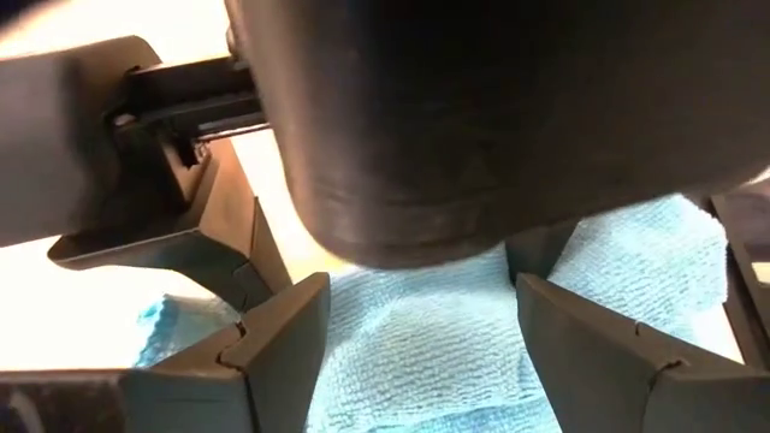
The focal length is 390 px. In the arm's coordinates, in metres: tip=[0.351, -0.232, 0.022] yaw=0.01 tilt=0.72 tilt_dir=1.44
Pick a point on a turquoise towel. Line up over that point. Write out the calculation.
Turquoise towel: pixel (414, 337)
Spot straight below the gripper: (424, 288)
Error right in the picture ≈ -0.004 m
Error up in the picture ≈ -0.014 m
Picture right, in the arm's axes = (cos(yaw), sin(yaw)) = (cos(0.01), sin(0.01)) = (1.000, 0.010)
Picture up, in the arm's axes = (-sin(yaw), cos(yaw)) = (-0.010, 1.000)
Move = error right · picture right + error up · picture up = -0.004 · (1.000, 0.010) + (-0.014) · (-0.010, 1.000) = (-0.004, -0.014) m
Goal = tip + move = (0.351, -0.232) + (-0.004, -0.014) = (0.347, -0.246) m
Length of the move = √((-0.004)² + (-0.014)²) = 0.015 m
Lined up already (within 0.02 m)? 0.015 < 0.02, so yes
